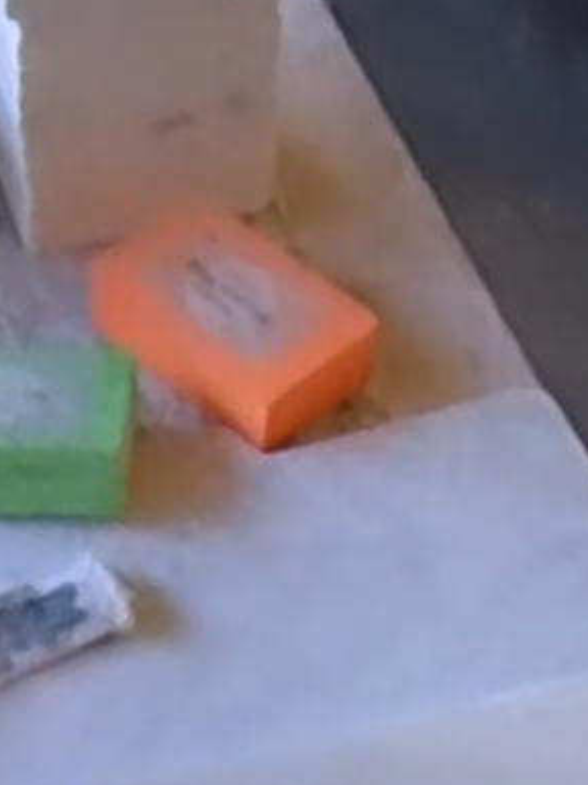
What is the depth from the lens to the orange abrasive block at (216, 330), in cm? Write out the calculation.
Opposite edges: (119, 244), (344, 401)
True size parallel to the image plane: about 9.8 cm
Size in the image = sqrt((344 - 119)^2 + (401 - 244)^2) = 274 px
Focal length: about 1640 px
Distance from the camera = focal length * true size / size in the image = 1640 * 9.8 / 274 = 58.7 cm
